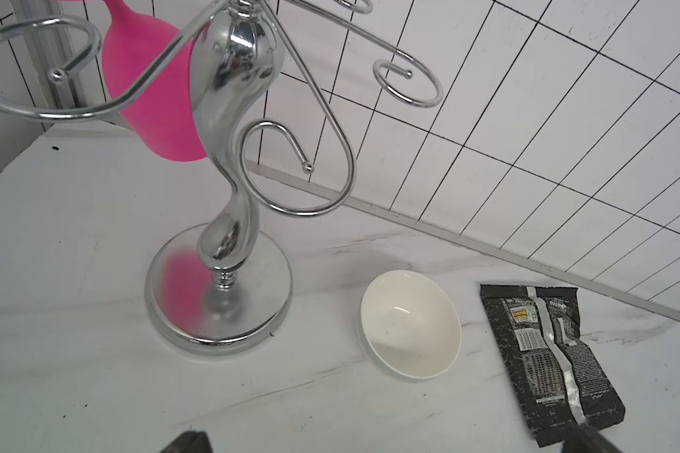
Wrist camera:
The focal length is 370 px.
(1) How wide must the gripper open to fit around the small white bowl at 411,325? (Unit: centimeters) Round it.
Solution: Looks like 12 centimeters.
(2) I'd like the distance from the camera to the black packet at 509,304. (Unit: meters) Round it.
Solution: Its depth is about 0.53 meters.
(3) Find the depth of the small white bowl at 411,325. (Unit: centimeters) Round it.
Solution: The camera is 45 centimeters from the small white bowl at 411,325.
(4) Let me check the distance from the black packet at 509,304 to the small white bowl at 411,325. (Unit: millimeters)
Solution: Around 172 millimeters.
